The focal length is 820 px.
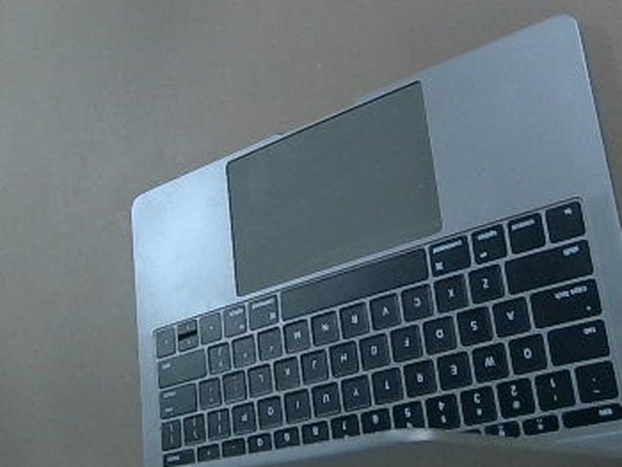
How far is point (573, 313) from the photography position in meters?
0.355

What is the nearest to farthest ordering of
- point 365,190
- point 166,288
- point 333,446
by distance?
point 333,446 → point 365,190 → point 166,288

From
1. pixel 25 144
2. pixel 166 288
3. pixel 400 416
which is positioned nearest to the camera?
pixel 400 416

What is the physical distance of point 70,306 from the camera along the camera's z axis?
582 millimetres

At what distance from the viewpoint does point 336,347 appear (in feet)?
1.402

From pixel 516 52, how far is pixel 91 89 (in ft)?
1.094

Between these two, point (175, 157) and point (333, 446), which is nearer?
point (333, 446)

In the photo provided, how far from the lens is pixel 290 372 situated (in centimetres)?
44.3

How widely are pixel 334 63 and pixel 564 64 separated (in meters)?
0.144

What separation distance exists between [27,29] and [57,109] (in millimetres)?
89

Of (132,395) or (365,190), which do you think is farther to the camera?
(132,395)

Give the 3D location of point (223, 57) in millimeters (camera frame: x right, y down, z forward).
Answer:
(-55, -111, 542)

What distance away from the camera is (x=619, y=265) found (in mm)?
348

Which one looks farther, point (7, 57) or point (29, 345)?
point (7, 57)

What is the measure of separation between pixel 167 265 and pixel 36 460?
174mm

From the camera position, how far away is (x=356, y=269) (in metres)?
0.431

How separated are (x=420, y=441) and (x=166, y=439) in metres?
0.346

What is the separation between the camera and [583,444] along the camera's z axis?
0.339 metres

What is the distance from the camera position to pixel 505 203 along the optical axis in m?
0.388

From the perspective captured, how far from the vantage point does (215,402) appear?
47.0 centimetres

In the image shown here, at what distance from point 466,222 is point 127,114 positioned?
0.286 metres

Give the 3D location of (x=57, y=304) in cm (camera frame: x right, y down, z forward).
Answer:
(-17.5, 5.0, 59.1)

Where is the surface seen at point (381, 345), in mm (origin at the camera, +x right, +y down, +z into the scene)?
(35, 57, 412)
